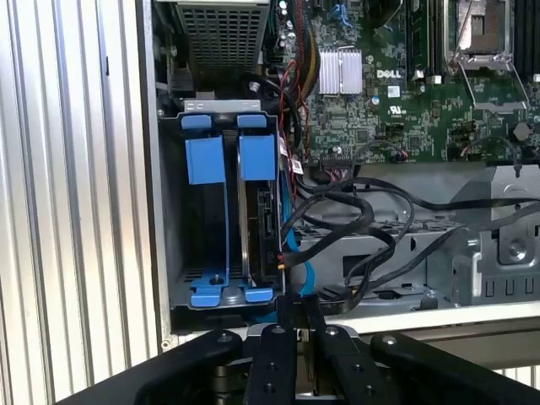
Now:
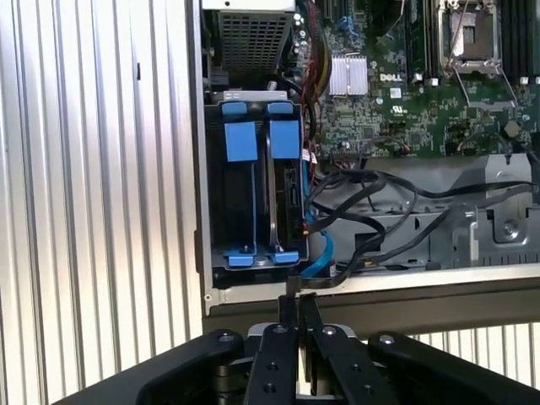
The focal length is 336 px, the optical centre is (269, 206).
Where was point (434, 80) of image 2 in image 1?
[437, 78]
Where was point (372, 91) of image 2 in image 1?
[367, 89]
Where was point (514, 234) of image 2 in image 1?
[521, 255]
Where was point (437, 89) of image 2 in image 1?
[440, 88]
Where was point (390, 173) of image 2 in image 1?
[385, 180]
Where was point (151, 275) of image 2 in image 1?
[124, 291]
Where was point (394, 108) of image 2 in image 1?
[392, 108]
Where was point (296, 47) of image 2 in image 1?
[282, 40]
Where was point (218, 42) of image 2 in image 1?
[183, 39]
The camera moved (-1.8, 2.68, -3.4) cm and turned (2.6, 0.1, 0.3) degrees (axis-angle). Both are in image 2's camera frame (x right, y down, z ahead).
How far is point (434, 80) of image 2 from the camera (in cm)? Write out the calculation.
In image 1: (437, 78)
Lens distortion: small
Corrected for the turn = (437, 78) rotated by (-2.6, -0.1, -0.3) degrees = (433, 94)
Shift in y = 94 − 80 = 14 px
Pixels from centre = 94 − 206 = -112 px
Depth = (focal length × move down − pixels from centre × move ahead) / shift = (336 × 2.68 − (-112) × (-3.4)) / 14 = (900.48 − 380.8) / 14 = 519.68 / 14 = 37.1 cm
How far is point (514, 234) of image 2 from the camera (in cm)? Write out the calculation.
In image 1: (521, 255)
Lens distortion: small
Corrected for the turn = (521, 255) rotated by (-2.6, -0.1, -0.3) degrees = (522, 269)
Shift in y = 269 − 234 = 35 px
Pixels from centre = 269 − 206 = 63 px
Depth = (focal length × move down − pixels from centre × move ahead) / shift = (336 × 2.68 − 63 × (-3.4)) / 35 = (900.48 − (-214.2)) / 35 = 1114.68 / 35 = 31.8 cm
